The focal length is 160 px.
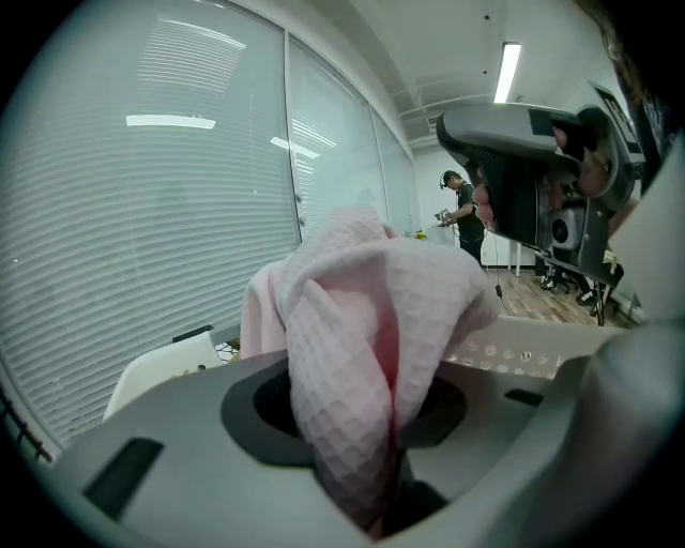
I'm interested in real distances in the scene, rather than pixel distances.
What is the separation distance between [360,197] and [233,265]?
88.5 centimetres

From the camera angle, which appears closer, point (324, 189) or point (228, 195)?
point (228, 195)

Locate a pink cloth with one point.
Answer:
(370, 306)

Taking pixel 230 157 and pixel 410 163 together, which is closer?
pixel 230 157

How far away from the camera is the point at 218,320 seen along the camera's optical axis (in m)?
0.397

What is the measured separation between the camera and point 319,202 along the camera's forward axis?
0.708 meters

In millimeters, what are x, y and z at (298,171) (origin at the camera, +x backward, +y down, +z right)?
(-596, -416, -178)

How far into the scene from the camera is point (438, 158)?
2704 millimetres

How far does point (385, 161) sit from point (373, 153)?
34.5 cm

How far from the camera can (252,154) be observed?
437mm

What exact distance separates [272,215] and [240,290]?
27.9 cm

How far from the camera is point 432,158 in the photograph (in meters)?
2.761

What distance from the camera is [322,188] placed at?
0.724 m

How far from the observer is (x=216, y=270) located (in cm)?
39.3

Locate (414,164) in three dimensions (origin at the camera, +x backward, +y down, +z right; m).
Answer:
(-2.973, -2.360, 1.613)

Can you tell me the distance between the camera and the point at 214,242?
0.384 metres

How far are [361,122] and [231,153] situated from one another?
1.212m

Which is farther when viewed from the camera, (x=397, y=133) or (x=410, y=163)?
(x=410, y=163)
